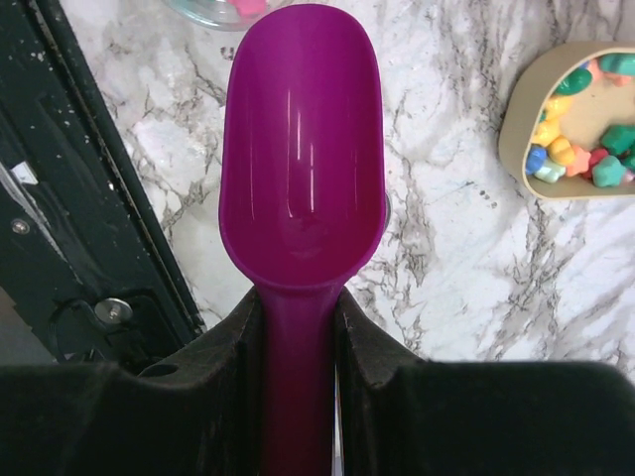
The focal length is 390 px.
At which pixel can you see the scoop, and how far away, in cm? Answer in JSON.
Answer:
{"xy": [303, 149], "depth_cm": 15.0}

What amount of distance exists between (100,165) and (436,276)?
11.66 inches

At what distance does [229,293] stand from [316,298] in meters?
0.245

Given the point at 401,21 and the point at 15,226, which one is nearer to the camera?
the point at 401,21

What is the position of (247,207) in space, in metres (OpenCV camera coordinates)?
(-0.026, -0.012, 0.139)

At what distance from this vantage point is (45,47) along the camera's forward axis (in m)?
0.229

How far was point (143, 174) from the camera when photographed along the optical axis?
27.8 cm

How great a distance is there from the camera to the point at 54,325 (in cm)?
34.1

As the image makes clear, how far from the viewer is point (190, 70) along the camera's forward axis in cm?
24.3

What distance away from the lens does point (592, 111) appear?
28.7cm

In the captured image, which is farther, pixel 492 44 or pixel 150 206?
pixel 150 206

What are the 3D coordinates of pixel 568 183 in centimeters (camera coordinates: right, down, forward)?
(19.3, -4.4, 30.1)

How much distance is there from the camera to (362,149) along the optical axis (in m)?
0.144

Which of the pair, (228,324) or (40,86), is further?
(40,86)

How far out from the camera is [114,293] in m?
0.332

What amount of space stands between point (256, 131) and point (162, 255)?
0.683 ft

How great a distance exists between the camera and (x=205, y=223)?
307 millimetres

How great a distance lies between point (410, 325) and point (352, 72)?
0.309m
